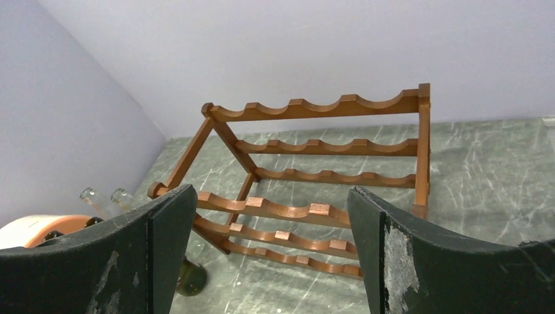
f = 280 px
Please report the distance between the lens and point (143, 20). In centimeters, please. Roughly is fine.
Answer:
Looks like 71 centimeters.
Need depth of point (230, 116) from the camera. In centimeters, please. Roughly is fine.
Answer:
Close to 58 centimeters.
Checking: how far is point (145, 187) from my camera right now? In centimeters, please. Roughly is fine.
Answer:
Maybe 96 centimeters.
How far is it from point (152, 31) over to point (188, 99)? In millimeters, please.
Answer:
Looks like 228 millimeters.
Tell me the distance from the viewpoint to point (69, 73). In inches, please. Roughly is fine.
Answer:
It's 32 inches away.
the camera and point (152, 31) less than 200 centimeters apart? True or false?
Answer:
True.
